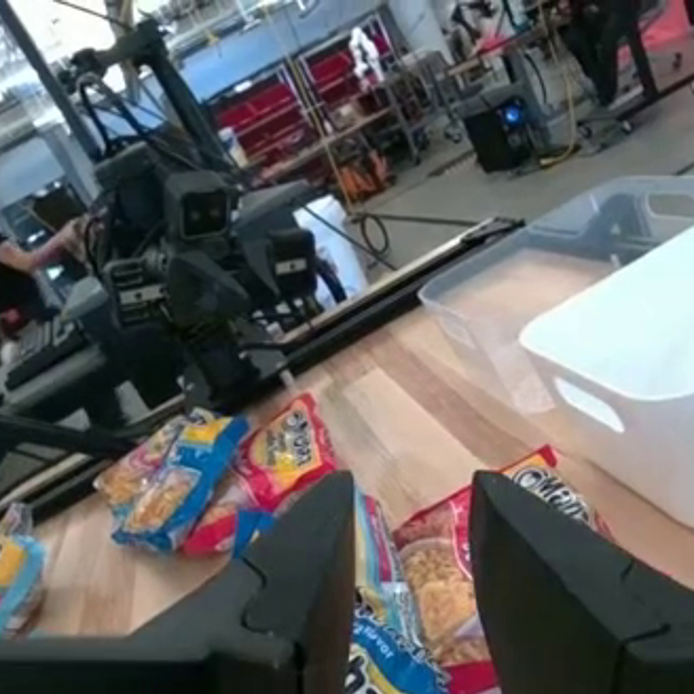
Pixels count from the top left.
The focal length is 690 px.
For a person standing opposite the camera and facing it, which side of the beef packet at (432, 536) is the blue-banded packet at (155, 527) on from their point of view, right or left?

Right.

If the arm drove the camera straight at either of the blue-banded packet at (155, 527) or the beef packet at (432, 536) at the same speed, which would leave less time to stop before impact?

The beef packet.

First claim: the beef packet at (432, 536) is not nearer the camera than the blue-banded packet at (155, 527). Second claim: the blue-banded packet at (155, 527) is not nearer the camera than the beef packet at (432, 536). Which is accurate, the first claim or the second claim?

The second claim.

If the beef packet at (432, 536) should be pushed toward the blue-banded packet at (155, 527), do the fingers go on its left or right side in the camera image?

Right.

